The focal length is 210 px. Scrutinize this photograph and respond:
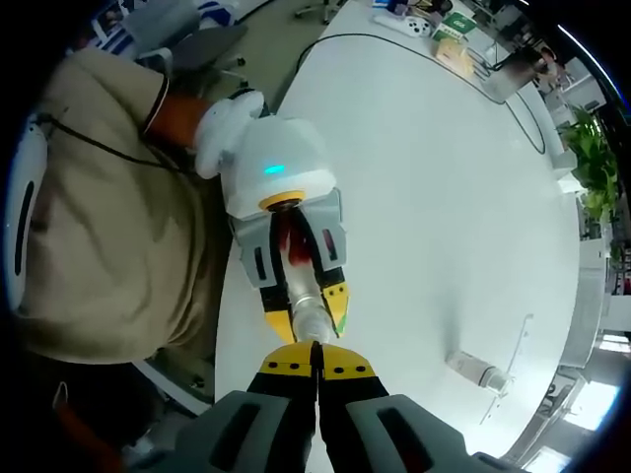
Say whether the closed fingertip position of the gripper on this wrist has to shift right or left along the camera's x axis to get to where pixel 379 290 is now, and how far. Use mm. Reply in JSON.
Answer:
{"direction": "right", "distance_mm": 53}

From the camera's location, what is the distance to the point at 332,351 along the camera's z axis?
0.094m

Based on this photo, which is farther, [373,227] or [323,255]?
[373,227]

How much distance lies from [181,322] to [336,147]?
1.024 feet

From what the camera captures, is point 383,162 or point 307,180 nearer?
point 307,180

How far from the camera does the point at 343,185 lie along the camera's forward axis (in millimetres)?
243

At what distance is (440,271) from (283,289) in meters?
0.207

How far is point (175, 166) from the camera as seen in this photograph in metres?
0.242

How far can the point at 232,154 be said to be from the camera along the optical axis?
9.9cm

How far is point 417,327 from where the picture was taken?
0.790 ft

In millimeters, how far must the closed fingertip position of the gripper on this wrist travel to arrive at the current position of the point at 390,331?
141

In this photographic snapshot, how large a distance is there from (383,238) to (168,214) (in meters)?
0.268

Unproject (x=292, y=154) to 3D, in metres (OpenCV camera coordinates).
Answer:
(-0.016, -0.045, 0.098)

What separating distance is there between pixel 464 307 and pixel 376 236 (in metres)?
0.183

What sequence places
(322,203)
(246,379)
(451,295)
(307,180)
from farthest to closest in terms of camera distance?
(451,295) → (246,379) → (322,203) → (307,180)

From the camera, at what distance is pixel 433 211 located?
256mm

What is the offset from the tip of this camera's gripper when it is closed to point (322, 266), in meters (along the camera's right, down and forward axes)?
(-0.012, -0.036, 0.044)

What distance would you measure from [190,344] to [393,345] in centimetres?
29.6

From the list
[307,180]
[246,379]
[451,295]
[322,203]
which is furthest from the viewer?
[451,295]

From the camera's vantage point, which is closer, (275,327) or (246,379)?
(275,327)

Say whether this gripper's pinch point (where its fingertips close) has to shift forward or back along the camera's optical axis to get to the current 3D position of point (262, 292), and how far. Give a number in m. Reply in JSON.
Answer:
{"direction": "forward", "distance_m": 0.039}

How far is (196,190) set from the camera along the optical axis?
0.251m

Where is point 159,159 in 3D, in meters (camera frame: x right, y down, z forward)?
(-0.249, -0.128, 0.224)

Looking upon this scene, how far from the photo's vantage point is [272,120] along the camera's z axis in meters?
0.100

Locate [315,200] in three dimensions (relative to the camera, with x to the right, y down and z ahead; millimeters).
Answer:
(-6, -33, 161)

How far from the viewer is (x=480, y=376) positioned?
16.6 centimetres

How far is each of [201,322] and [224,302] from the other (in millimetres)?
69
